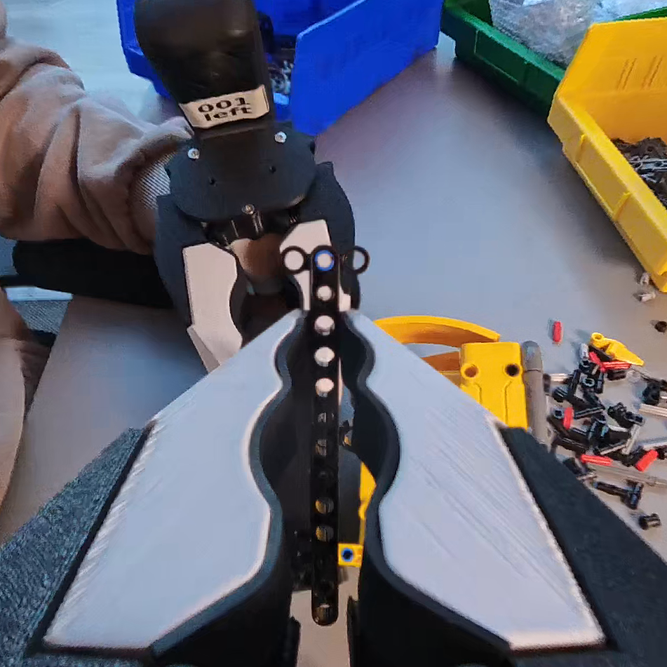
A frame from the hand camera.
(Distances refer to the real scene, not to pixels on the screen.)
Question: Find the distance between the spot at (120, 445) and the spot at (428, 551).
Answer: ~0.051 metres

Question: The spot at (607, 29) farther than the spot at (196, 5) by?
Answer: ~0.251 metres

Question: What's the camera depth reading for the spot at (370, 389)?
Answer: ~0.104 metres

